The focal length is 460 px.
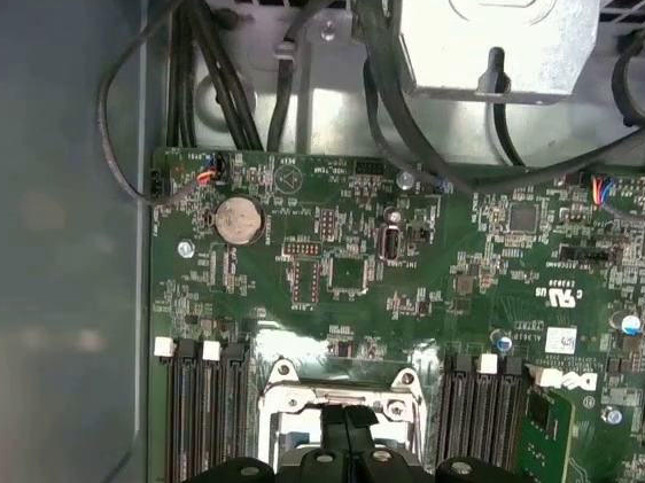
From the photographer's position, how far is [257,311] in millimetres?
203

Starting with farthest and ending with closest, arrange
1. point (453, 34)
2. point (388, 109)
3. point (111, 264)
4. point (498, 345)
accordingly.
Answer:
point (498, 345)
point (111, 264)
point (388, 109)
point (453, 34)

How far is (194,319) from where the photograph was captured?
204 millimetres

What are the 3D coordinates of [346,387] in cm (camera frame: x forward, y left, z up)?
(20.1, -1.0, -6.5)

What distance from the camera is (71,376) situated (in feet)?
0.490

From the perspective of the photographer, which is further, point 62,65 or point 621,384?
point 621,384

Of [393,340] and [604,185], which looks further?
[393,340]

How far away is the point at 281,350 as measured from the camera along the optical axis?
0.671ft

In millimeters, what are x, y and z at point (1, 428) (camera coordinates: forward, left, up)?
(117, 85, -49)

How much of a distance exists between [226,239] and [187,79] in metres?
0.078

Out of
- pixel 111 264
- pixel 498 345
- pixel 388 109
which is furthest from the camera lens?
pixel 498 345

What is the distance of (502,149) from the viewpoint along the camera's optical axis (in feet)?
0.680

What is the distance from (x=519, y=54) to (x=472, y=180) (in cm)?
7.4

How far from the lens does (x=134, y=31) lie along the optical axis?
0.179 meters

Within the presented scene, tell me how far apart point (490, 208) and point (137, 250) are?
0.504ft

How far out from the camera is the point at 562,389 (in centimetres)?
20.3

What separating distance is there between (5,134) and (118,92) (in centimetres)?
6.7

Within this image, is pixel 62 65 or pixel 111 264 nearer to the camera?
pixel 62 65

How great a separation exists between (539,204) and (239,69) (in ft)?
0.485

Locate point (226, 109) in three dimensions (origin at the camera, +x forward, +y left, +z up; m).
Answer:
(0.205, 0.043, 0.059)

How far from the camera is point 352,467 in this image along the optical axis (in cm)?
11.5

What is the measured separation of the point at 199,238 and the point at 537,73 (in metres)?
0.145

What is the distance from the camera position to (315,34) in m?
0.205
